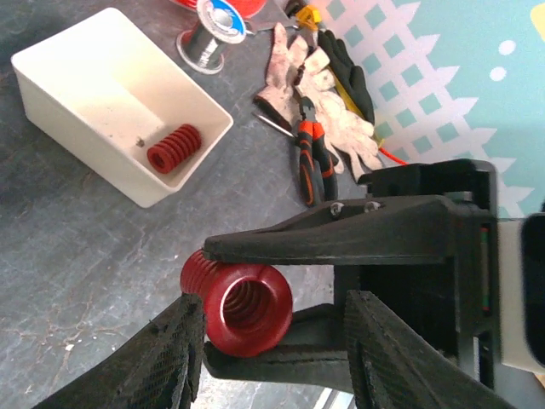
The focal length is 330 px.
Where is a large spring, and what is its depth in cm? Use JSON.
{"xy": [245, 305], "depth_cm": 10.8}
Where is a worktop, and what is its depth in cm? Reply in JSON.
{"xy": [77, 247], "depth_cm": 27.3}
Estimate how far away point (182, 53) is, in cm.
40.5
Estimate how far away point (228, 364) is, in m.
0.104
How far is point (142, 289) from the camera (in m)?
0.292
